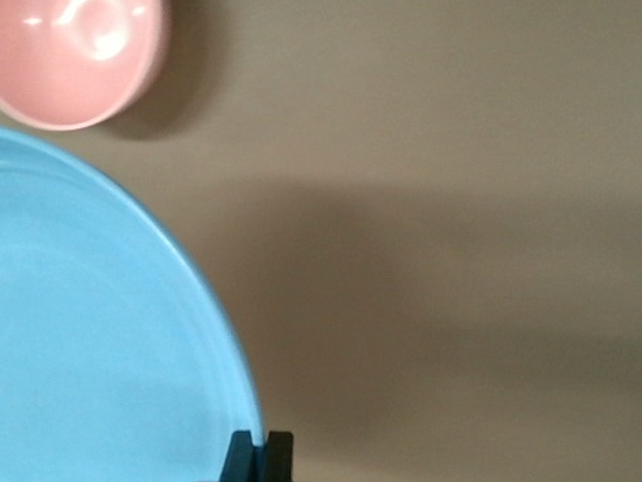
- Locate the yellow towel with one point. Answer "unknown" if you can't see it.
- unknown
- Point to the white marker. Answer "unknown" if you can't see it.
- unknown
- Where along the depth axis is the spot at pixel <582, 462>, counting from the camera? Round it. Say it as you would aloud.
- thirty-six centimetres
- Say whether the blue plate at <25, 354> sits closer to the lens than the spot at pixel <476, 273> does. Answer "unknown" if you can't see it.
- yes
